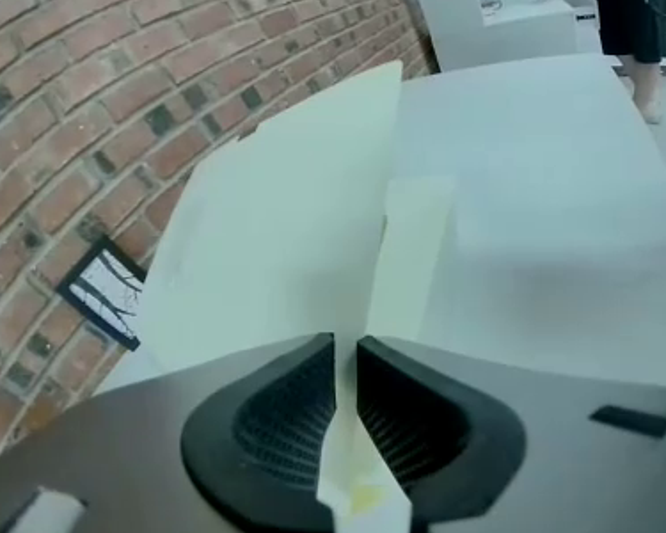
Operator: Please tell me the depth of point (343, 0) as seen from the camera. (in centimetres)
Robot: roughly 54.9 cm
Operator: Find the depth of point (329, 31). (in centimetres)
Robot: roughly 54.6 cm
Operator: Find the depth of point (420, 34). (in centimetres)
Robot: roughly 89.7 cm
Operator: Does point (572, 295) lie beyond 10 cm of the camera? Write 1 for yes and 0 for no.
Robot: 1
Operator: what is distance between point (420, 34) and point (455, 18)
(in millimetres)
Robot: roughly 211 mm
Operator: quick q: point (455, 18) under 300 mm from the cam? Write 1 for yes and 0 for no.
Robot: 0
